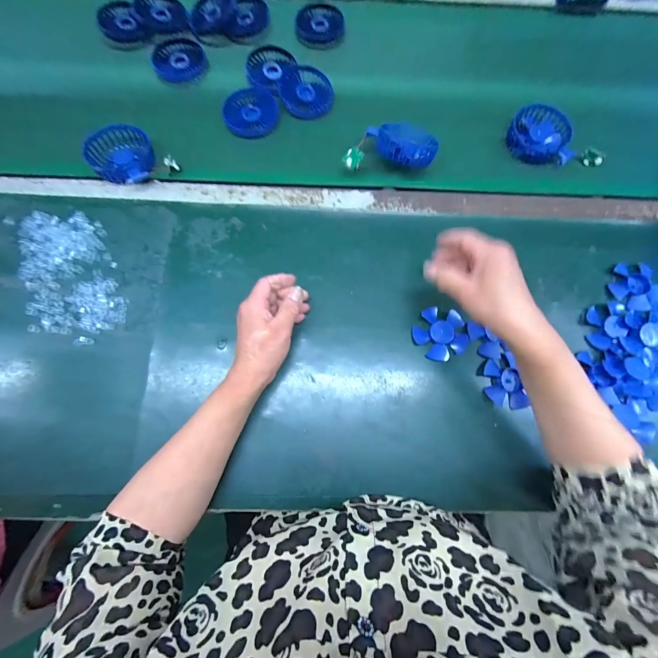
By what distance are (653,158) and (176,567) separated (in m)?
0.935

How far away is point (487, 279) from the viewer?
1.022 feet

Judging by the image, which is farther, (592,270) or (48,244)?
(592,270)

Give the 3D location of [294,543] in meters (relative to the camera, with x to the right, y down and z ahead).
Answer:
(-0.029, 0.184, 0.275)

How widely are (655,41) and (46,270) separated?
1088 mm

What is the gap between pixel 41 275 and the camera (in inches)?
16.40

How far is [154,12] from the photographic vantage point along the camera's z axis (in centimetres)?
53.3

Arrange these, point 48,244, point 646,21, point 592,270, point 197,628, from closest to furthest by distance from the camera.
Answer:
1. point 197,628
2. point 48,244
3. point 592,270
4. point 646,21

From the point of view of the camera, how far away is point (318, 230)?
0.456 metres

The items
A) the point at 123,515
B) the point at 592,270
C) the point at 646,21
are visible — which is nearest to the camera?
the point at 123,515

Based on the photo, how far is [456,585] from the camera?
0.234 metres

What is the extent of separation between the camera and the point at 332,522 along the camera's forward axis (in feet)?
1.001

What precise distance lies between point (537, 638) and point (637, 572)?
10.7cm

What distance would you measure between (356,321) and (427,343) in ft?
0.324

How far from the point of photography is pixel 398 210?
0.471m

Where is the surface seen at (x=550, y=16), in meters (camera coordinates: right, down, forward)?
(0.412, -0.581, 0.596)

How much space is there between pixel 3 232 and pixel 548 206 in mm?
761

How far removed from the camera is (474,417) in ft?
1.340

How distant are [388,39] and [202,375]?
0.670 m

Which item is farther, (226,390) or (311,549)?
(226,390)

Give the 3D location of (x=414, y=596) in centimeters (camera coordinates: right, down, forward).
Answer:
(6.0, 18.9, 22.6)

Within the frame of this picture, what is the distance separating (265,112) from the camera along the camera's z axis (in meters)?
0.503

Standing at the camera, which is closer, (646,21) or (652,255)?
(652,255)
